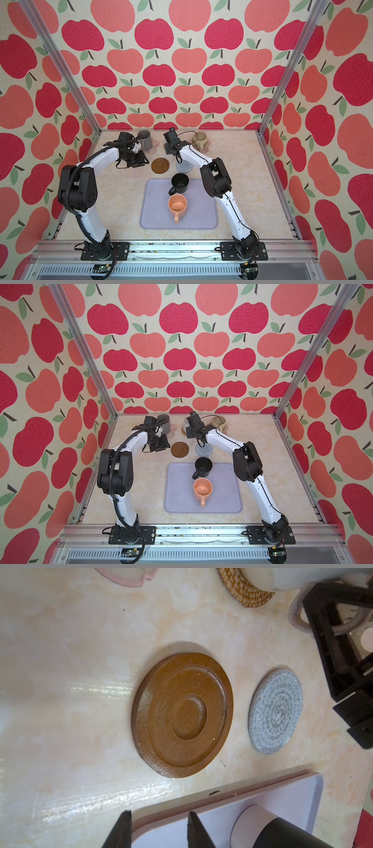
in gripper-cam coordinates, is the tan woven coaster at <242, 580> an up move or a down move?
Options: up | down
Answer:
up
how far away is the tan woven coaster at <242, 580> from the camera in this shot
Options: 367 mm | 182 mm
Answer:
182 mm
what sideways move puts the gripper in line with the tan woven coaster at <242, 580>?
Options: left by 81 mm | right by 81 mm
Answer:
right by 81 mm
